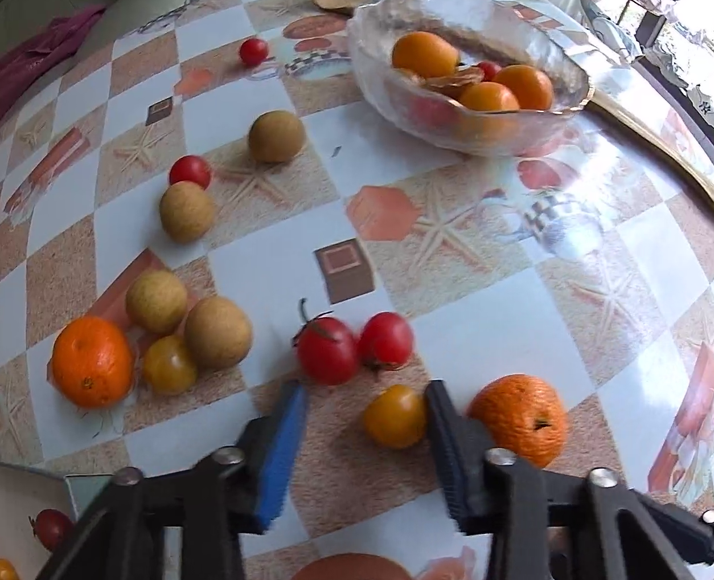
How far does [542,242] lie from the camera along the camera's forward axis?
0.15m

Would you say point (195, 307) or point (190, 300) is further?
point (190, 300)

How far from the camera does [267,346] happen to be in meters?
0.13

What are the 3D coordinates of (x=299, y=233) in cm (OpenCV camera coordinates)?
(-2.5, -2.4, 14.9)

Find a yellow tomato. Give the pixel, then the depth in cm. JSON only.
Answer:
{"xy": [394, 416], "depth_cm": 10.7}

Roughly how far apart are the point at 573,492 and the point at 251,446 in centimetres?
8.1

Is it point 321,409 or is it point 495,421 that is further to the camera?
point 321,409

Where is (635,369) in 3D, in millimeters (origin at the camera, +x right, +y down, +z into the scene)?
(130, 36, 124)

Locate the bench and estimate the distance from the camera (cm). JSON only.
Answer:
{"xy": [476, 321], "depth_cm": 13.4}

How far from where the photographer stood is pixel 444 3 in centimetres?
16.1

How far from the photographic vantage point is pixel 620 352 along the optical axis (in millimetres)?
127

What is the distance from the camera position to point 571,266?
142 millimetres

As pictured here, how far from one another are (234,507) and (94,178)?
21.0 centimetres

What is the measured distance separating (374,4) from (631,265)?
0.20 m

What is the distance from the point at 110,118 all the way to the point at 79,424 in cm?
20.7

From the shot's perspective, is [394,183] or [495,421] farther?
[394,183]

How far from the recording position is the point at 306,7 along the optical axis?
22.6 centimetres

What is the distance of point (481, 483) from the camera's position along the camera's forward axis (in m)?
0.07

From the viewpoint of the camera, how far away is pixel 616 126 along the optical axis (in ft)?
0.58
